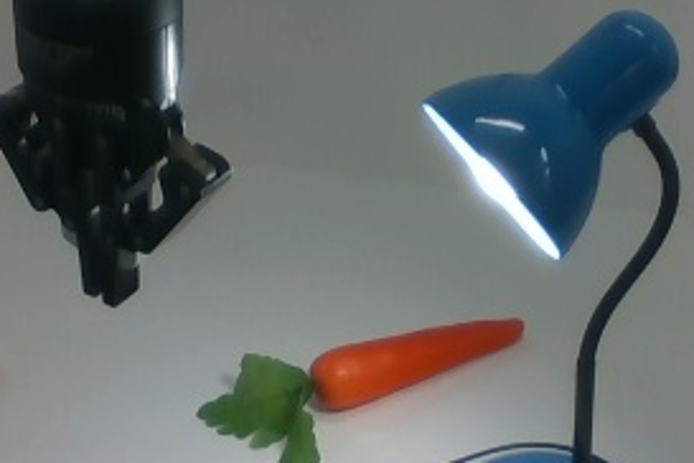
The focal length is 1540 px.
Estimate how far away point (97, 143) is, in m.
0.699
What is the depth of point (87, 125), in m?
0.709
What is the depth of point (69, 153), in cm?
71.6
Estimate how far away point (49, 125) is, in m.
0.710
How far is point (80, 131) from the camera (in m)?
0.713
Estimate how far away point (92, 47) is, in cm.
65.5
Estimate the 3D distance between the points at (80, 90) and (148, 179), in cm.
8.0
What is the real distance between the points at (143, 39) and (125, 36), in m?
0.009
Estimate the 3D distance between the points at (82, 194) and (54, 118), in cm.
4.5
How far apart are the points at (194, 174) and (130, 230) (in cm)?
5.7
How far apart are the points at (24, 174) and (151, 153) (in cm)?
8.4
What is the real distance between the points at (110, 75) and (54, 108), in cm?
6.2
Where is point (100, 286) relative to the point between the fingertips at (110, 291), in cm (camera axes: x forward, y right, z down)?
-0.2, -0.5, -0.3
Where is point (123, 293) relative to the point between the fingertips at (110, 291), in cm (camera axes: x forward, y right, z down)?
-1.5, 0.8, 0.1
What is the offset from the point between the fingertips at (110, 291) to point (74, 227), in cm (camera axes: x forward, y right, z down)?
-2.8, -1.3, -3.2
